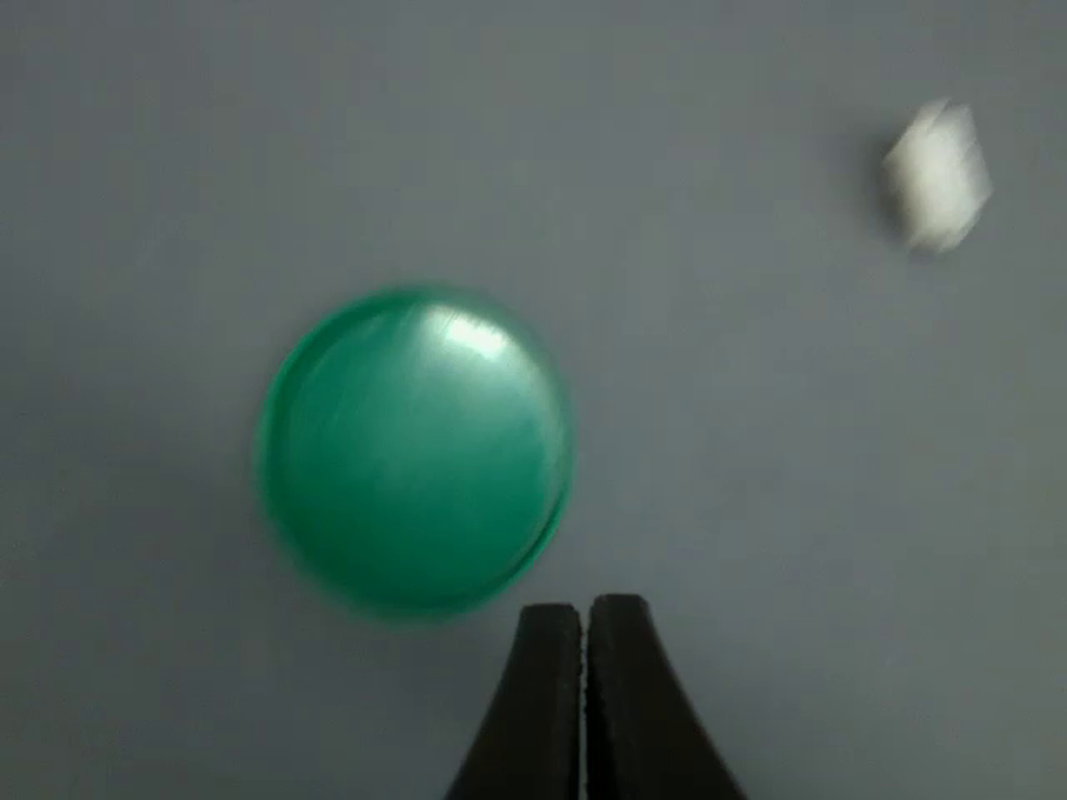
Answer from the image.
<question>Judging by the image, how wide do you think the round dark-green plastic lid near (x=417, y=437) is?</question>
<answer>The round dark-green plastic lid near (x=417, y=437) has a width of 9.0 centimeters.</answer>
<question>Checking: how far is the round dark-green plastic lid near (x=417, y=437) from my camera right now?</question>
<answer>In this image, the depth of the round dark-green plastic lid near (x=417, y=437) is roughly 28.4 centimeters.</answer>
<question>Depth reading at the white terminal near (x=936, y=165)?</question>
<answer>Measured from the camera, the white terminal near (x=936, y=165) is 25.9 centimeters away.</answer>
